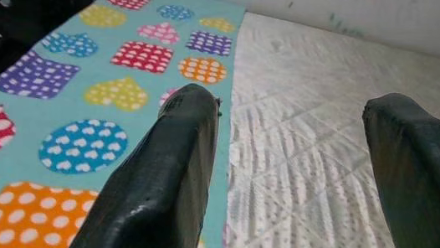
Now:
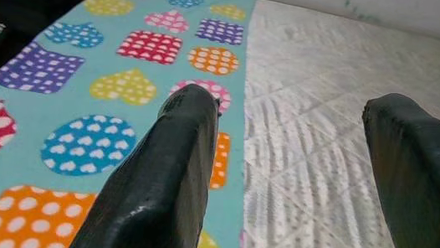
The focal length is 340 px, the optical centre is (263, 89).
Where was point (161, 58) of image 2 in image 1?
[153, 67]
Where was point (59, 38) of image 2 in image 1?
[56, 47]
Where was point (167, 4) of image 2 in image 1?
[159, 17]
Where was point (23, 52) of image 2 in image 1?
[21, 60]
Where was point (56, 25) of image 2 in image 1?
[53, 35]
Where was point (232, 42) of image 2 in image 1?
[221, 53]
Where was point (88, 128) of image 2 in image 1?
[83, 131]
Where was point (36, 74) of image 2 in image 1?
[34, 81]
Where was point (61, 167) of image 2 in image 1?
[57, 166]
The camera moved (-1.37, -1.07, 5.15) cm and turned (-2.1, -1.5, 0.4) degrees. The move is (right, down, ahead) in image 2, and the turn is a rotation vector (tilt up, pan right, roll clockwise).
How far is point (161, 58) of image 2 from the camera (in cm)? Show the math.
Match in image 1: (153, 67)
Lens distortion: small
Without the rotation = (153, 67) rotated by (2.1, 1.5, -0.4) degrees = (162, 55)
Parallax in y = 55 - 58 = -3 px, too small to triangulate
Depth ≈ 81.3 cm
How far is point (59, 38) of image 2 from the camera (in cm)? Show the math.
Match in image 1: (56, 47)
Lens distortion: small
Without the rotation = (56, 47) rotated by (2.1, 1.5, -0.4) degrees = (67, 36)
Parallax in x = 67 - 59 = 8 px, too small to triangulate
Depth ≈ 78.1 cm
